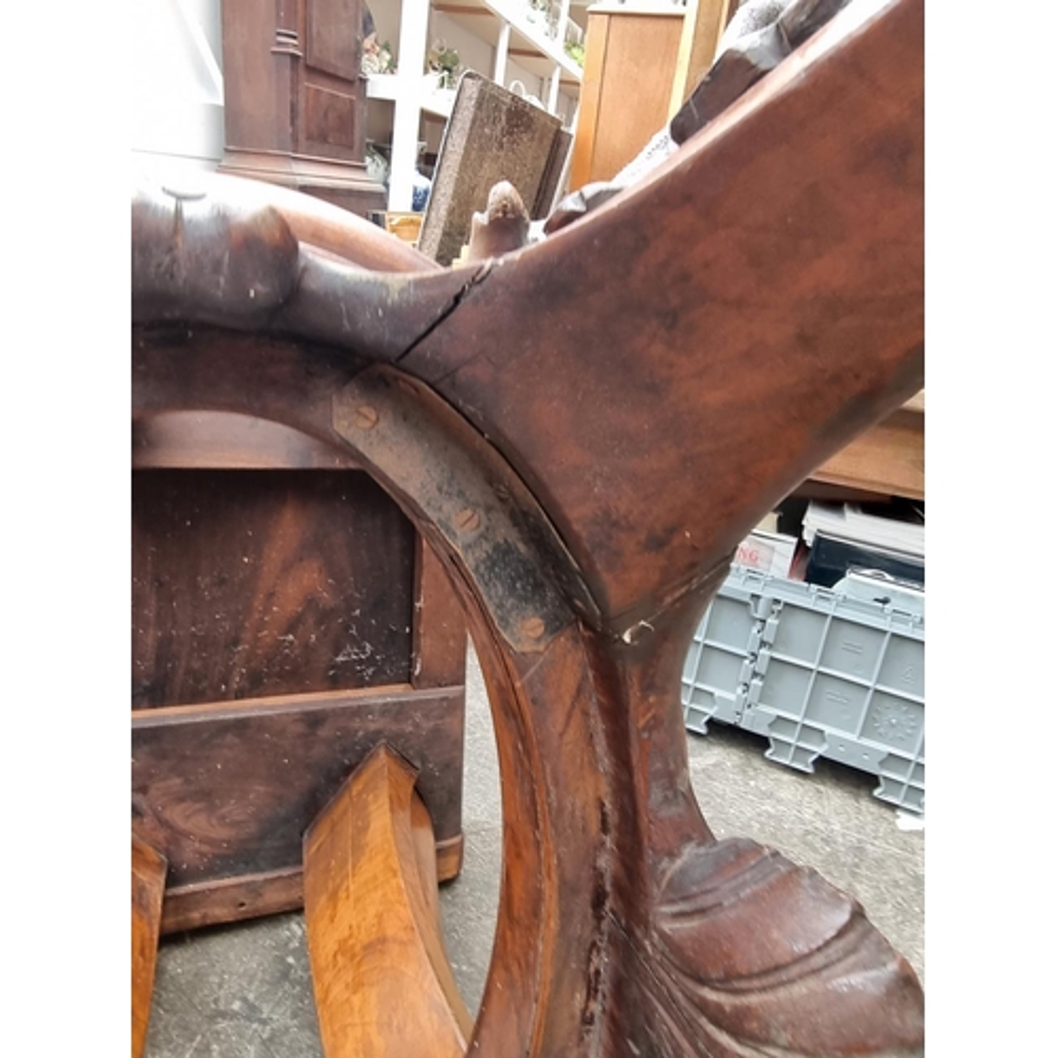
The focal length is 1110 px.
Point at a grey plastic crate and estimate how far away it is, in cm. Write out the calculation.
Position in the image: (815, 676)
Edge pixels: (703, 621), (923, 728)
Span in the image = √((923 - 703)² + (728 - 621)²) = 245 px
True span ≈ 33.9 cm
Depth = focal length × true span / span in the image = 1110 × 33.9 / 245 = 153.6 cm
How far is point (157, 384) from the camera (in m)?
0.70
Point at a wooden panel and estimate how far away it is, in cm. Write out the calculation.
Position in the image: (280, 771)
Edge pixels: (136, 805), (462, 728)
Span in the image = √((462 - 136)² + (805 - 728)²) = 335 px
True span ≈ 34.1 cm
Depth = focal length × true span / span in the image = 1110 × 34.1 / 335 = 113.0 cm
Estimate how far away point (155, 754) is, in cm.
108.8
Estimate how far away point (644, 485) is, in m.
0.69
